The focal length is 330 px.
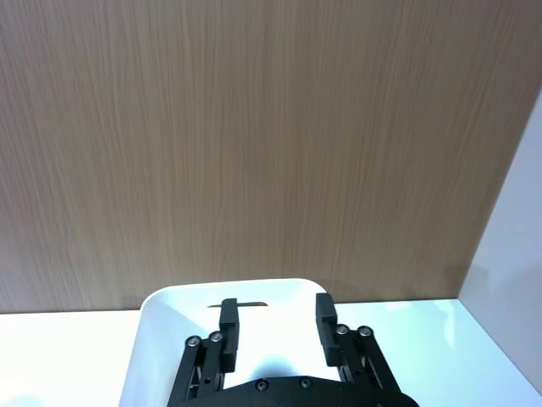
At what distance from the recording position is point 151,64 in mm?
340

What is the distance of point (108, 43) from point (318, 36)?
0.211 metres

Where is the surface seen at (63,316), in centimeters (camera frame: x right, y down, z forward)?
(-29.2, 16.0, 46.7)

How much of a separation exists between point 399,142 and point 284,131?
0.463 ft

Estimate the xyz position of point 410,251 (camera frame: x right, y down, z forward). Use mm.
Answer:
(202, 69, 479)

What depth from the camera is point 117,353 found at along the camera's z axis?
1.372 ft

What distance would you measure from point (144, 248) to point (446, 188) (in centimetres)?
40.6

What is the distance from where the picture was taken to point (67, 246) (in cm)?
42.7

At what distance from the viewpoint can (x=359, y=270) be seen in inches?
19.20

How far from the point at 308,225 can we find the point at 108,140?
0.263 m

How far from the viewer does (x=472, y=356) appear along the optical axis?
439 mm

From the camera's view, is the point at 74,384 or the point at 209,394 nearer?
the point at 209,394

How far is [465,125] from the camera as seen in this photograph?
39.9cm

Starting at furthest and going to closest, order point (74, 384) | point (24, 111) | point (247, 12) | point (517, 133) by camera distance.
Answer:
point (517, 133) > point (74, 384) > point (24, 111) > point (247, 12)

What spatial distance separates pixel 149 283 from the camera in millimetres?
466

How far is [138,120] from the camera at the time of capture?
364mm

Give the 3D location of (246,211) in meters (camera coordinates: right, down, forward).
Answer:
(-0.030, 0.010, 0.426)

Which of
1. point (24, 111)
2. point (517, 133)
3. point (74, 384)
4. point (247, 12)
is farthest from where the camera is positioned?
point (517, 133)

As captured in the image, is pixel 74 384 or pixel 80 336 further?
pixel 80 336

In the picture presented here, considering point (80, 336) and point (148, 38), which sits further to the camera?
point (80, 336)

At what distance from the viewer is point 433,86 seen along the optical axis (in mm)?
374

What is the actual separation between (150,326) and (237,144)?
217 millimetres

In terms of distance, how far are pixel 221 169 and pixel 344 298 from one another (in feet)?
0.912
